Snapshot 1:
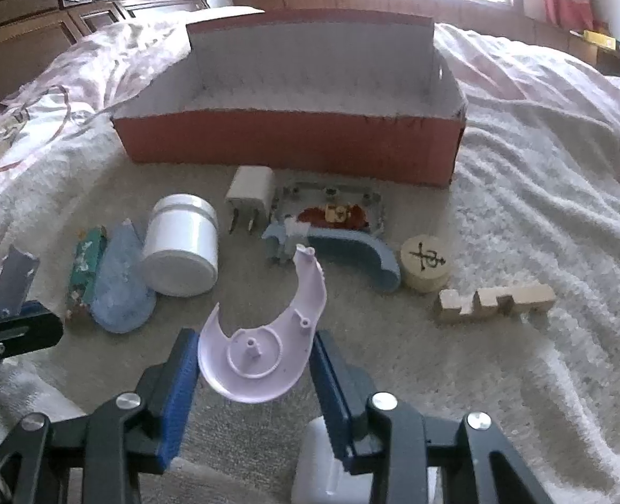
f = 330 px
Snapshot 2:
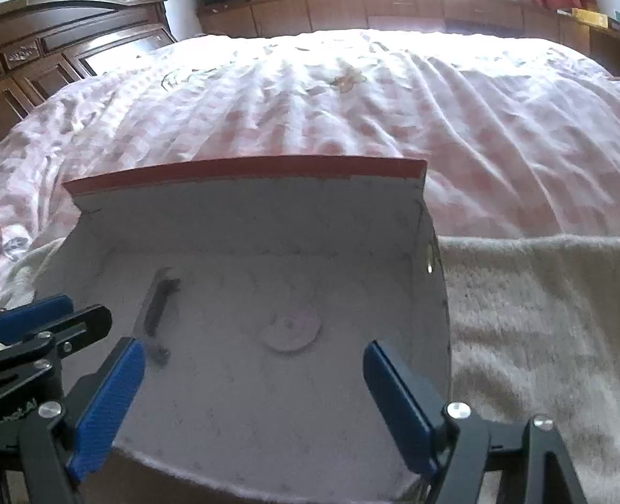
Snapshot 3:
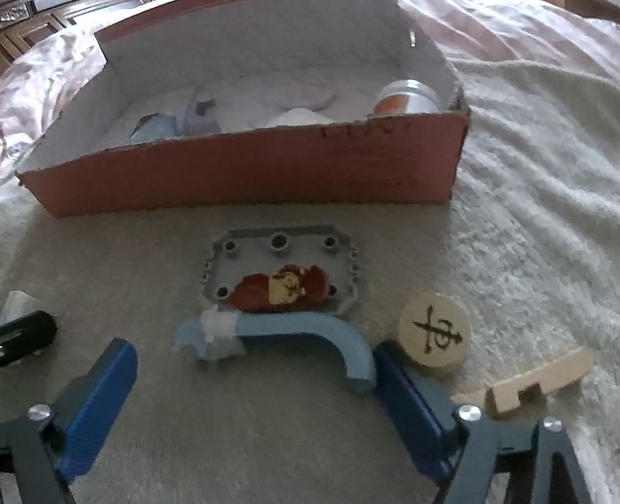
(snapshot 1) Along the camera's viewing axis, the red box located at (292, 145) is 22.0 cm out.
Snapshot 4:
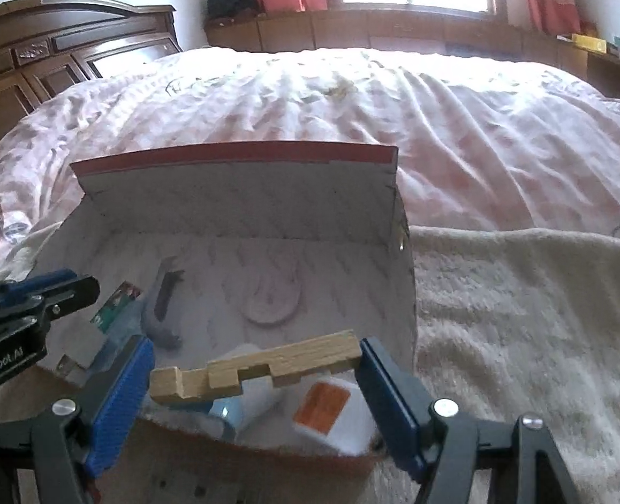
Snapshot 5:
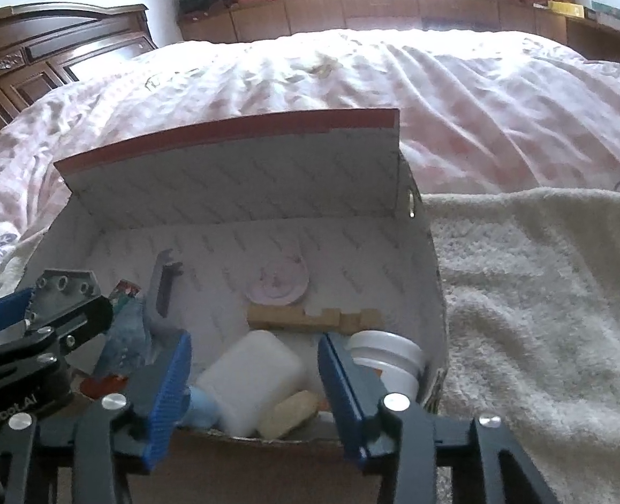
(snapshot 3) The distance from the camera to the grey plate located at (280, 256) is 14.5 cm.
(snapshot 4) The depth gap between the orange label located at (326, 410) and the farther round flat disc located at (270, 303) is 8.7 cm.
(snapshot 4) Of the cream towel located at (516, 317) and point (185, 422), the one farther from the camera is the cream towel located at (516, 317).
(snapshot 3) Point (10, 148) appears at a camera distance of 33.4 cm.
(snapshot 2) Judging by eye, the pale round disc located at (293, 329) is 20.6 cm from the camera.
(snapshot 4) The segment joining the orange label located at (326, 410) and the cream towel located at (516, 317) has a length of 15.6 cm.
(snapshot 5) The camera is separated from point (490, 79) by 36.0 cm.
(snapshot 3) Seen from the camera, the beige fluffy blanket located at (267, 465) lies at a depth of 10.0 cm.
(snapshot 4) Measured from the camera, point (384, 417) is 8.4 cm away.
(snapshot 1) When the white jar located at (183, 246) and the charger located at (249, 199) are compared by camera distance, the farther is the charger.
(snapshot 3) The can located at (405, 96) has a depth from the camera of 14.4 cm.
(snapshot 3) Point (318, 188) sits 15.6 cm from the camera.
